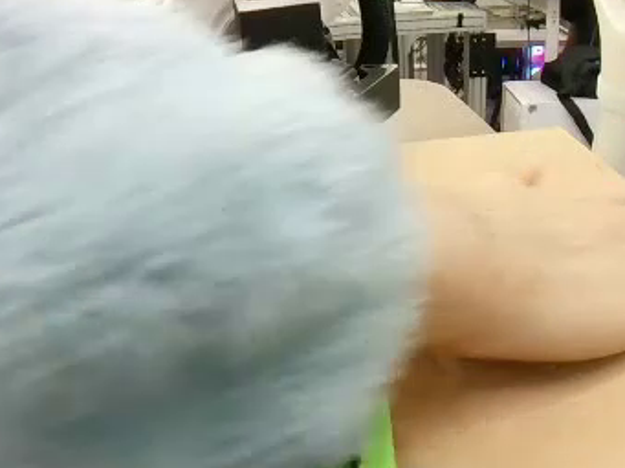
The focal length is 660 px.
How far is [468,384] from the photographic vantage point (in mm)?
191

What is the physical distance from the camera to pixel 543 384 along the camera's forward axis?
186 millimetres

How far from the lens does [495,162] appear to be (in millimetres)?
325

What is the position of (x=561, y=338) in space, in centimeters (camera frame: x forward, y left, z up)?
(18.5, -7.4, -3.1)

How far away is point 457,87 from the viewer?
2.322 metres

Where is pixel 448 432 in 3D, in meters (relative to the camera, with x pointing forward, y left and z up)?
(0.175, -0.037, -0.054)

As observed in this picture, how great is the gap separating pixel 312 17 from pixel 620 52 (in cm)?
39.6

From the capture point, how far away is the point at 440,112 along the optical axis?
2.234 ft

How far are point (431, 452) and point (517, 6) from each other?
231.2cm

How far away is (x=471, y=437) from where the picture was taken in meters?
0.172

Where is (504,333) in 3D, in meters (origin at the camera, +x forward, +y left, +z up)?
(0.182, -0.055, -0.028)

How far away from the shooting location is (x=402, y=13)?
6.721 feet

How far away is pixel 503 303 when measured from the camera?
0.586ft

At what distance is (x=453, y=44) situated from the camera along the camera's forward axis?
7.290ft
